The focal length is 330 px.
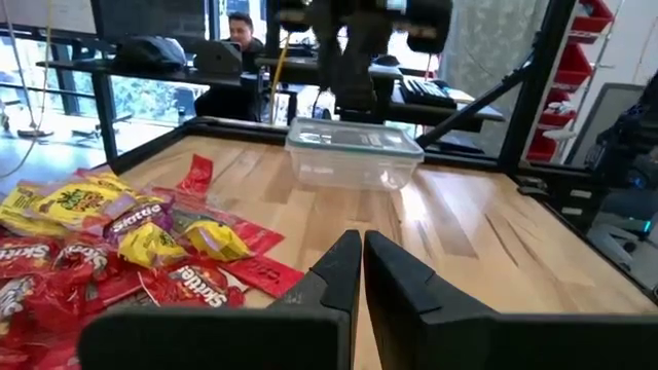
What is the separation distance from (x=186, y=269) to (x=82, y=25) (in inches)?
124.75

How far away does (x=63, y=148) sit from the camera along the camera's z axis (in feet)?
8.90

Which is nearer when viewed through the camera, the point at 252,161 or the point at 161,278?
the point at 161,278

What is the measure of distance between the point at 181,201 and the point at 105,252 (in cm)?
14.1

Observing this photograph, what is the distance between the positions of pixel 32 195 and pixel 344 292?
17.74 inches

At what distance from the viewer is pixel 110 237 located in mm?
345

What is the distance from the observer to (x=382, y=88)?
1035 millimetres

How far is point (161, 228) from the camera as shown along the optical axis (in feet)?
1.18

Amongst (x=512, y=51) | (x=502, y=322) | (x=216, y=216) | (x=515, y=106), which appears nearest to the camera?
(x=502, y=322)

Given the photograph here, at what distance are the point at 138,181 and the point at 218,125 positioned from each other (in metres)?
0.29

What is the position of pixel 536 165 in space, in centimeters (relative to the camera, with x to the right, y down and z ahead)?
(45.5, -4.8, 73.7)

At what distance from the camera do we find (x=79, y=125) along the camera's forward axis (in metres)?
3.09

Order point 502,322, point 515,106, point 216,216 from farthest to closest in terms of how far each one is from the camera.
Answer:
point 515,106 → point 216,216 → point 502,322

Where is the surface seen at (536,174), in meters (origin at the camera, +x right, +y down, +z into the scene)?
(0.443, -0.029, 0.717)

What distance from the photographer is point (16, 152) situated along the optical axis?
100.87 inches

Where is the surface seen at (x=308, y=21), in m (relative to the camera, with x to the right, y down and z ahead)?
(-0.022, -0.161, 0.320)

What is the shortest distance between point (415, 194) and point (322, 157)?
17.1 cm

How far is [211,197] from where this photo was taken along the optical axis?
47.6 centimetres

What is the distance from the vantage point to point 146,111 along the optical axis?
2.91 m

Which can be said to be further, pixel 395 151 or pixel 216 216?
pixel 395 151

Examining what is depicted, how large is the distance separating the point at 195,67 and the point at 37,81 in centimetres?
220.5

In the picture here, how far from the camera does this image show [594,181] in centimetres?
71.8

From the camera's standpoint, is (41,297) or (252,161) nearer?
(41,297)
